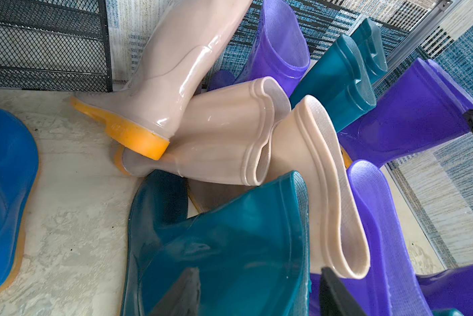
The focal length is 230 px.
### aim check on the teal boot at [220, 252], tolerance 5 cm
No.

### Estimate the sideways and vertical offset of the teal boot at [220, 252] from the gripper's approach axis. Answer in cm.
Shift 4.1 cm left and 10.3 cm down.

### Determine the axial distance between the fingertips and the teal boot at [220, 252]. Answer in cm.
Around 10.0 cm to go.

